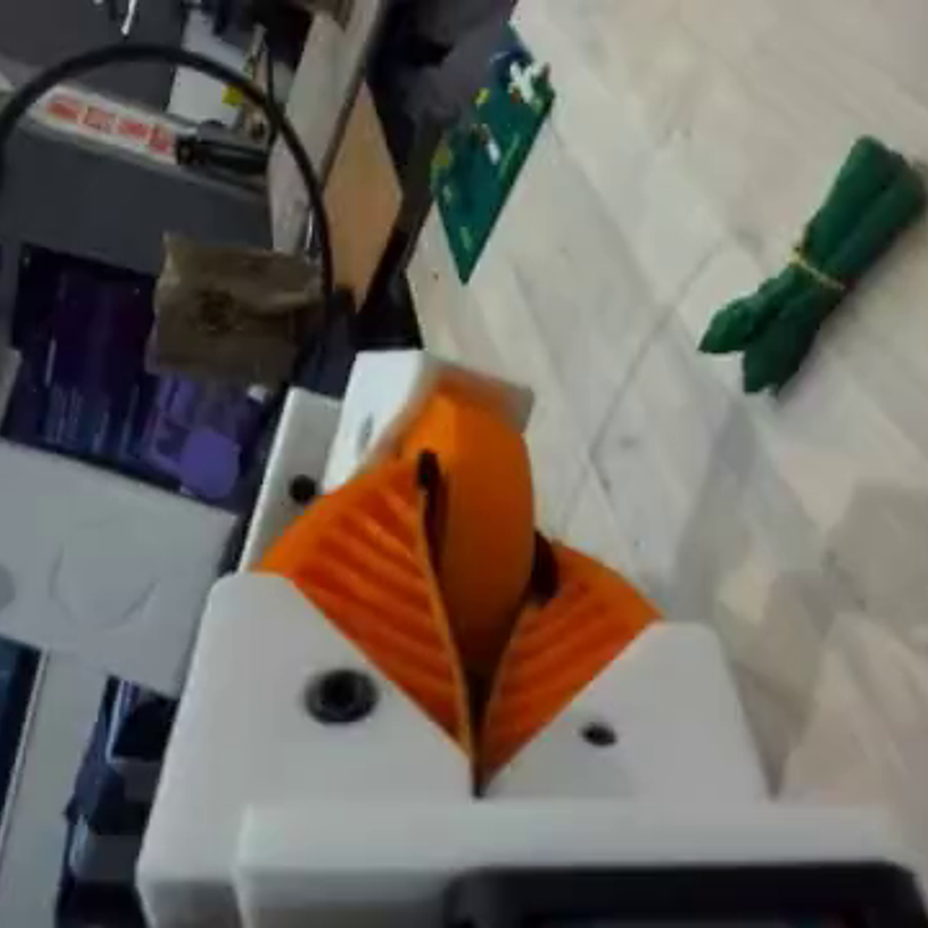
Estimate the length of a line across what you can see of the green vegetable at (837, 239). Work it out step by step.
Physical size ≈ 8.8 cm
Opposite edges: (742, 358), (903, 157)
Size in the image = √((903 - 742)² + (358 - 157)²) = 258 px
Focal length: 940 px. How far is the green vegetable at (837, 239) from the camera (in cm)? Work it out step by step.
Distance = focal length × physical size / size in the image = 940 × 8.8 / 258 = 32.1 cm
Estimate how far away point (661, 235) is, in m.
0.480
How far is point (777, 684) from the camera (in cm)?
33.6
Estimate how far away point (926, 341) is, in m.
0.308
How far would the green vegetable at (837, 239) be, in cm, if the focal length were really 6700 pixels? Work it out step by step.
Distance = focal length × physical size / size in the image = 6700 × 8.8 / 258 = 228.5 cm
